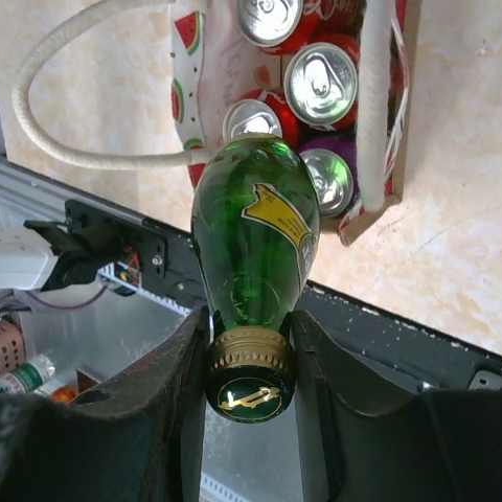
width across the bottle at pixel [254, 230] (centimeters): 4
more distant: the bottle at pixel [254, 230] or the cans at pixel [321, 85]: cans
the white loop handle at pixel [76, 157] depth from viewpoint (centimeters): 27
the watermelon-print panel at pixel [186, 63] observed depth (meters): 0.31
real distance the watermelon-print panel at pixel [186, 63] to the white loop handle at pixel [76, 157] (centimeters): 11
